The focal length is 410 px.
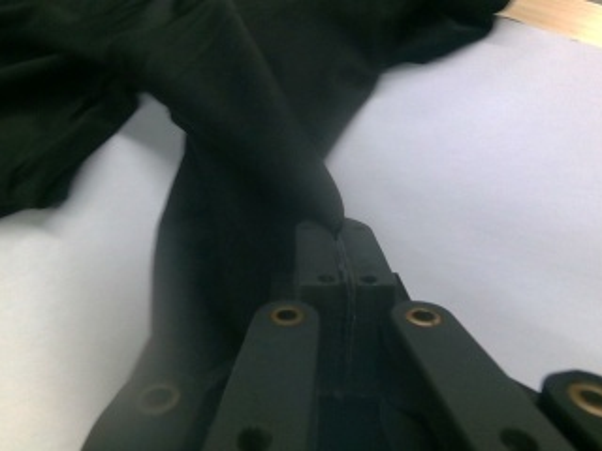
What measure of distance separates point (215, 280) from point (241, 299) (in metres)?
0.017

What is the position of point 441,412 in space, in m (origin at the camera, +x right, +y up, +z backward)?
(0.018, -0.024, -0.053)

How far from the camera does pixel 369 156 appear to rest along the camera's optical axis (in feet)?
0.651

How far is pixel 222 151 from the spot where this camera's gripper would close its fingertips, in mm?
75

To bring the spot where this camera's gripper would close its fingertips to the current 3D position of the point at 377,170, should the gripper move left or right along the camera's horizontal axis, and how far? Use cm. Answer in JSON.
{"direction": "right", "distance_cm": 2.9}

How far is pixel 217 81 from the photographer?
17.1 centimetres

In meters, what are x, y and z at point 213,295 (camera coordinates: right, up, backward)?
(-0.033, -0.026, -0.152)

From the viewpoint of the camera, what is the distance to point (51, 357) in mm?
144

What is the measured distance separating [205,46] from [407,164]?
107mm

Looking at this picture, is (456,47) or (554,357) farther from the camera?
(456,47)

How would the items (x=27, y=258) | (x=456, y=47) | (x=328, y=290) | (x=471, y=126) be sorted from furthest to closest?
(x=456, y=47) → (x=471, y=126) → (x=27, y=258) → (x=328, y=290)

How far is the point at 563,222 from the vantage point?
0.580ft

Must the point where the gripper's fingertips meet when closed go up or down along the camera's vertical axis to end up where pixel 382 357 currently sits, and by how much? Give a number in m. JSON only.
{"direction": "down", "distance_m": 0.019}

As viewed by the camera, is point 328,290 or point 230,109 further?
point 230,109

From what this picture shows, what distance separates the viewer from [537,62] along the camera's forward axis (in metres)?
0.241

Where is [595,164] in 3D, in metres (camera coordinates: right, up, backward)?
(0.140, 0.029, -0.196)

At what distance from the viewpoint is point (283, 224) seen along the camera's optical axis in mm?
155

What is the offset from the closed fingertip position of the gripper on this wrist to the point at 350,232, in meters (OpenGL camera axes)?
(0.007, 0.005, 0.000)

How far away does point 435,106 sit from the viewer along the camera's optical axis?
0.220 metres

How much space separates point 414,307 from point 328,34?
19.5 centimetres

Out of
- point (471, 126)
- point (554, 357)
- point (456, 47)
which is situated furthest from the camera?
point (456, 47)

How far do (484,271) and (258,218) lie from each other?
92mm

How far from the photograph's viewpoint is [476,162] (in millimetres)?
196

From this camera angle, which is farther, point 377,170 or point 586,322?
point 377,170

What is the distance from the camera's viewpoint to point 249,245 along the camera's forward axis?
0.523ft

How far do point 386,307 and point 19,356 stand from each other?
0.137 meters

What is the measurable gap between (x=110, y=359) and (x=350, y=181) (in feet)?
0.403
